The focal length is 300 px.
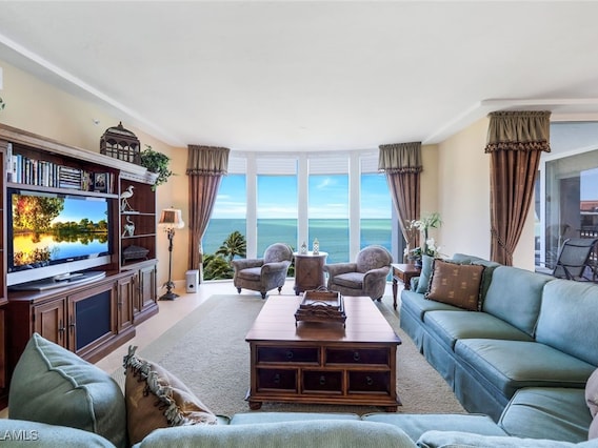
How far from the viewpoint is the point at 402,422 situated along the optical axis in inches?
50.4

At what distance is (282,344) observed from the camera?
212cm

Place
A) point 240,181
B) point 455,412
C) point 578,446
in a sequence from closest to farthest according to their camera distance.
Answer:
point 578,446 → point 455,412 → point 240,181

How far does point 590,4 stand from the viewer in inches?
74.1

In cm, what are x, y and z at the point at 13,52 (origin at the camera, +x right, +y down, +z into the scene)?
(-226, -136, 239)

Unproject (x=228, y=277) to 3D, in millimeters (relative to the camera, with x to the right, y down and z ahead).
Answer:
(-1452, 1106, 6235)

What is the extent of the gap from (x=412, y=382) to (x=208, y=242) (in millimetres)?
4690

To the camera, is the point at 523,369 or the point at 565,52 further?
the point at 565,52

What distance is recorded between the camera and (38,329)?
229 cm

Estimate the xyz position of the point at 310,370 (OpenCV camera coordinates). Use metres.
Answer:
(0.08, 1.04, 2.11)

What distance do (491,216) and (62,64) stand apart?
4831 mm

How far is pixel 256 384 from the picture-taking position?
210 cm

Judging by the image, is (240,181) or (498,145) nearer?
(498,145)

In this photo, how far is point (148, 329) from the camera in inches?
143

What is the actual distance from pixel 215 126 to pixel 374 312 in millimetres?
3388

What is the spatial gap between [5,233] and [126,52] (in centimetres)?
166

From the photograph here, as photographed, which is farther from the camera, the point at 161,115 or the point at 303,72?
the point at 161,115

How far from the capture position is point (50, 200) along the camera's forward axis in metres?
2.66

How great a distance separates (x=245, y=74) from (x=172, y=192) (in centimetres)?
345

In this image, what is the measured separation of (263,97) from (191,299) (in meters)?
3.35

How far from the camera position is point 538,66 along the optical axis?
264 centimetres

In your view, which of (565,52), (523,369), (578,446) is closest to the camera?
(578,446)

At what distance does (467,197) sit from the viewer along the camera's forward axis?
432 centimetres
